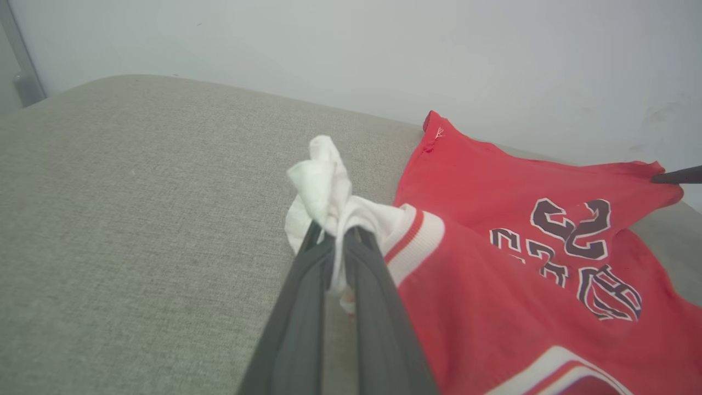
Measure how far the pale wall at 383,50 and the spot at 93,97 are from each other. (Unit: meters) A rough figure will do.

0.47 meters

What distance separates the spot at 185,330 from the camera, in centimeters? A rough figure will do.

14 centimeters

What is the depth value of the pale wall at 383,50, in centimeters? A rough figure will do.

53 centimeters

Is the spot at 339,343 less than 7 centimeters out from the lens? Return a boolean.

False

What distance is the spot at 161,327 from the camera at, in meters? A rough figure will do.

0.14 meters

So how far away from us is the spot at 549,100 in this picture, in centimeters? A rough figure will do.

58 centimeters

